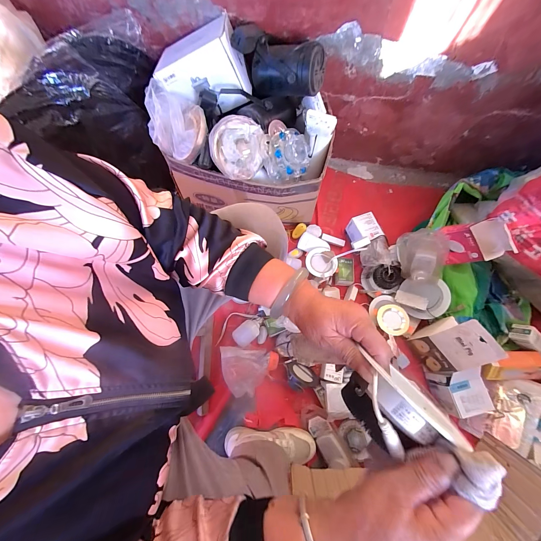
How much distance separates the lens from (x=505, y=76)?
631mm

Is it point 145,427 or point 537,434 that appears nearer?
point 145,427

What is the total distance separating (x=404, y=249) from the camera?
739 mm

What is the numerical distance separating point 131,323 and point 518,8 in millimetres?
902

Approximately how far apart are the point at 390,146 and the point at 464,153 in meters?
0.245

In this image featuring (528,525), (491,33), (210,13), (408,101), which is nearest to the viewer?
(528,525)

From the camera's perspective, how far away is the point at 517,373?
0.694 m

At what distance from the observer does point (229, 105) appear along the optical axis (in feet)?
2.151

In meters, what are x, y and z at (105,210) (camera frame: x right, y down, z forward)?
(-0.126, -0.046, 0.192)

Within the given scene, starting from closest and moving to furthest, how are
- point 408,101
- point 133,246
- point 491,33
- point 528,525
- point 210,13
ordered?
point 133,246, point 528,525, point 491,33, point 210,13, point 408,101

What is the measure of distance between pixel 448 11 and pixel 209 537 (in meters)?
0.940

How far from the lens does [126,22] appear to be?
65.7 centimetres

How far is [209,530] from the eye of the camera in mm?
238

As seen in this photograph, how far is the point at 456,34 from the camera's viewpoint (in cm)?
55.9

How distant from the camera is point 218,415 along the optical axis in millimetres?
738

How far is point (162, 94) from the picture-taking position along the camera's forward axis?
0.571 m

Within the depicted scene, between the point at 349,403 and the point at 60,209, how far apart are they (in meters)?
0.304

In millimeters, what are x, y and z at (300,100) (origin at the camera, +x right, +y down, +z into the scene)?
(80, -459, 676)

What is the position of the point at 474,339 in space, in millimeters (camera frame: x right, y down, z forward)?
(492, 166, 605)

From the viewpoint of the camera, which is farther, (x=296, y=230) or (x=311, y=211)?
(x=296, y=230)

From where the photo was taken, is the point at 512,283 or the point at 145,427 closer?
the point at 145,427

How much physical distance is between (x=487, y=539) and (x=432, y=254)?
564mm

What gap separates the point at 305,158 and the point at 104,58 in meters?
0.578
